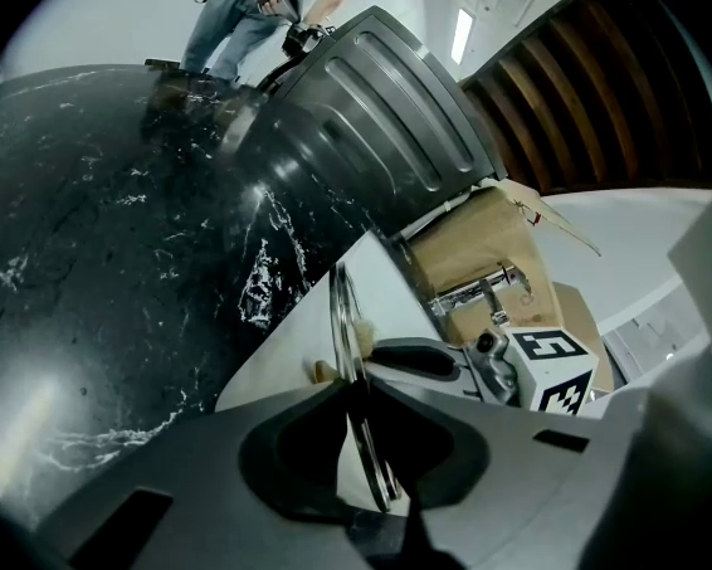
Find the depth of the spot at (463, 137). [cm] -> 34.8 cm.
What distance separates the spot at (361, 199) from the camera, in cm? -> 29.2 cm.
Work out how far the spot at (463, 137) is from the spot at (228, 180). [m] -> 0.500 m.
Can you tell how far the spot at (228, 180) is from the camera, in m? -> 0.104 m.
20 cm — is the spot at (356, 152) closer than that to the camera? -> No.
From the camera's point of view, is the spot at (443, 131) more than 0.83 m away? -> No.
